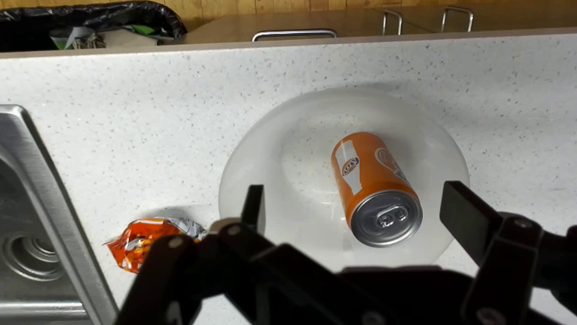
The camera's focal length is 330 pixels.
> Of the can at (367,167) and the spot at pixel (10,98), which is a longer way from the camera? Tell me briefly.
The farther one is the spot at pixel (10,98).
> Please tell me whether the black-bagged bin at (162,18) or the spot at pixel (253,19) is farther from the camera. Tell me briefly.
The spot at pixel (253,19) is further.
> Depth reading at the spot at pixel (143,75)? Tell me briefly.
Maybe 30.3 centimetres.
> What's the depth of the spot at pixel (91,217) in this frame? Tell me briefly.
Its depth is about 38.2 centimetres.
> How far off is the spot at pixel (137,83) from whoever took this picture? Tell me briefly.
About 30.6 centimetres from the camera.
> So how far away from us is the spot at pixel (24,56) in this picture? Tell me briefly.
About 30.2 centimetres.
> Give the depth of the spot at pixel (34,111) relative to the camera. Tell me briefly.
The spot at pixel (34,111) sits about 32.1 centimetres away.
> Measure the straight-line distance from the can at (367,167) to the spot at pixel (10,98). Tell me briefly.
approx 34.1 centimetres
